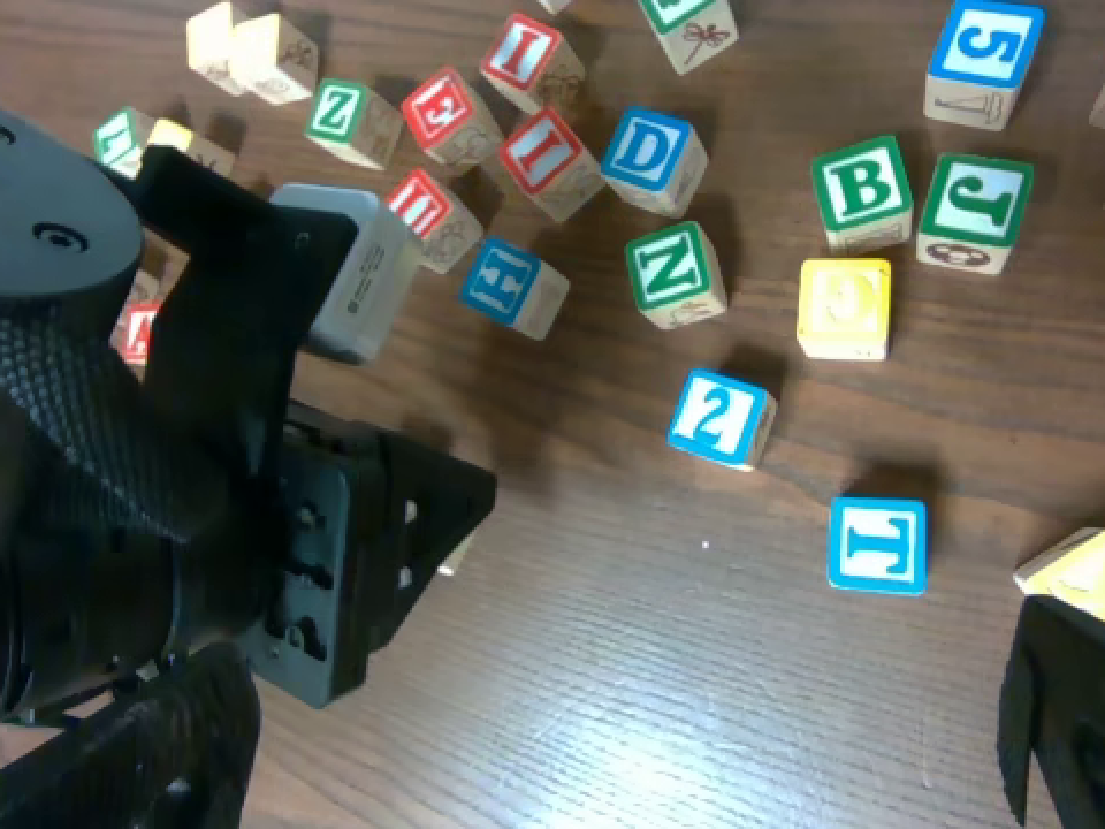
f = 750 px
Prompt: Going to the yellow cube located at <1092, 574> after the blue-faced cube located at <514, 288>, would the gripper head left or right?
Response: Right

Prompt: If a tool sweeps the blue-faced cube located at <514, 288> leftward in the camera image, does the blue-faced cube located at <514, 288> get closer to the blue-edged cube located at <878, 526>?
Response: No

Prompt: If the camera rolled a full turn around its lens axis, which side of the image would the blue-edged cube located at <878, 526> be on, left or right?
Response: Right

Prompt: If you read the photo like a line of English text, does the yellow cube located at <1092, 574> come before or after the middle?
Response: After

